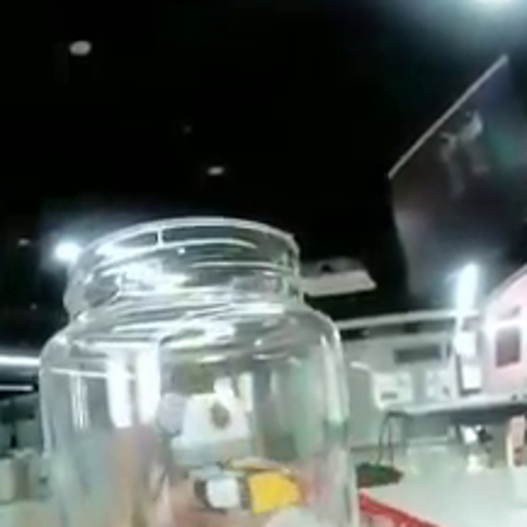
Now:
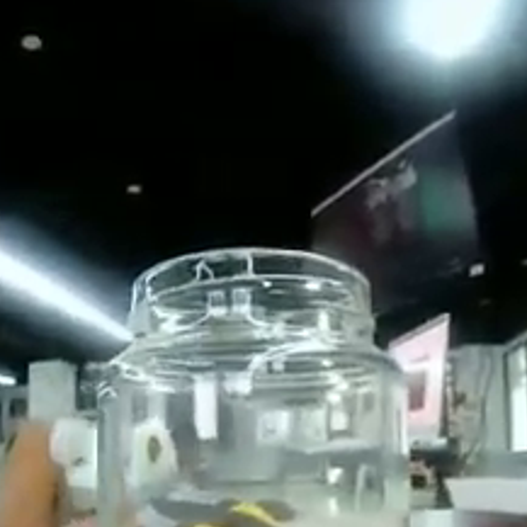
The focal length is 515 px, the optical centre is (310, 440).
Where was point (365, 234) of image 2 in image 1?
[443, 188]
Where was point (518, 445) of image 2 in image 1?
out of view
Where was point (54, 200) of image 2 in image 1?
[137, 192]
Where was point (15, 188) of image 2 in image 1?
[96, 186]
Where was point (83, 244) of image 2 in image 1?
hidden
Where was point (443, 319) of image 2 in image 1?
out of view
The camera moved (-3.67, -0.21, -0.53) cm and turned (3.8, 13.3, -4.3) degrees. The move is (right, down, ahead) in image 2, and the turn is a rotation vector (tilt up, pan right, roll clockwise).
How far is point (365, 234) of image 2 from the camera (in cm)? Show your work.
Match in image 1: (443, 188)
Lens distortion: too large to triangulate
Estimated depth ≈ 111.0 cm
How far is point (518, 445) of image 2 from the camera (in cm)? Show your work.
Match in image 1: out of view, so can't triangulate
Estimated depth ≈ 609.7 cm
